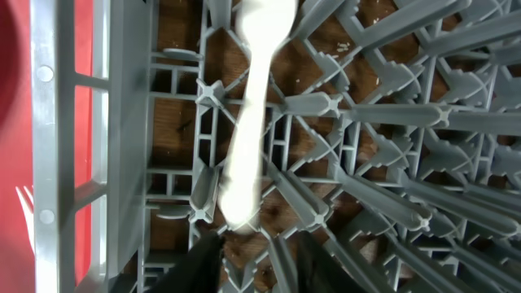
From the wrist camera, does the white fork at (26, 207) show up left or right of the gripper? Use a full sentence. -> The side of the gripper that the white fork at (26, 207) is on is the left.
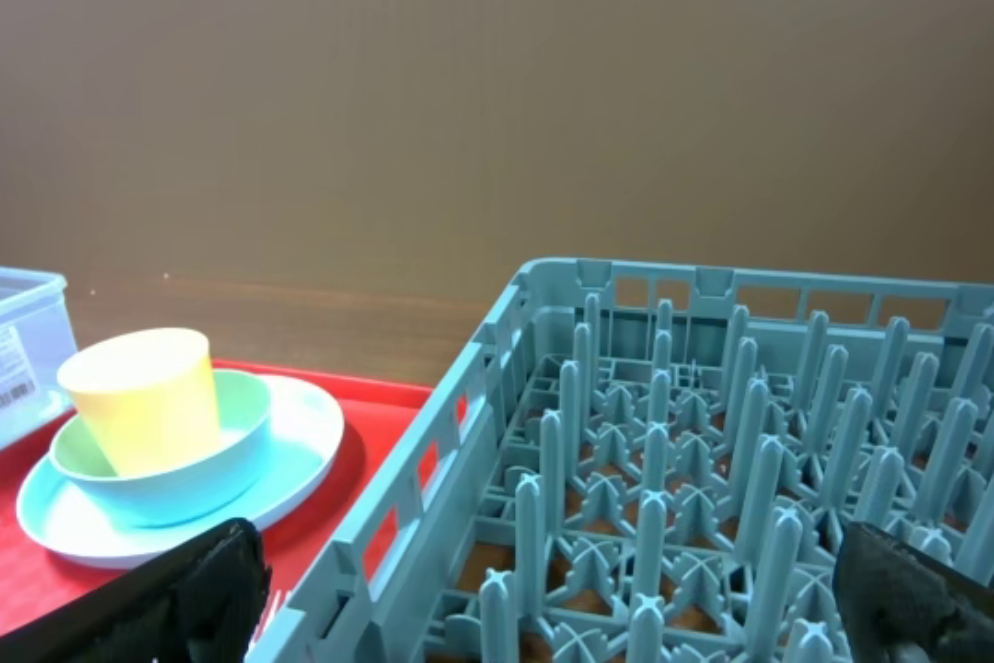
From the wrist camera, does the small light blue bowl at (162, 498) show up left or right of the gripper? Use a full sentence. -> The side of the gripper that the small light blue bowl at (162, 498) is on is the left.
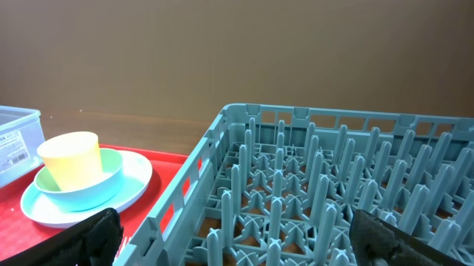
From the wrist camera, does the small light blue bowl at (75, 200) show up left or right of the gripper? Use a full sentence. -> The side of the gripper that the small light blue bowl at (75, 200) is on is the left.
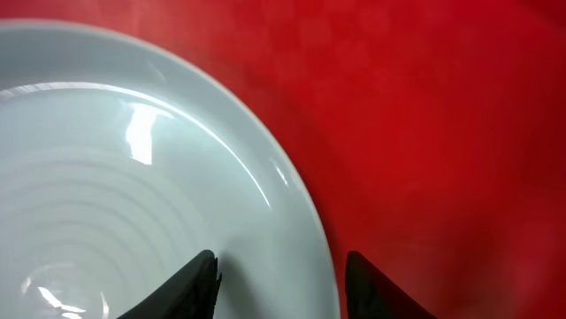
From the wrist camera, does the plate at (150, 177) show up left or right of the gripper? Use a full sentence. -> The side of the gripper that the plate at (150, 177) is on is the left.
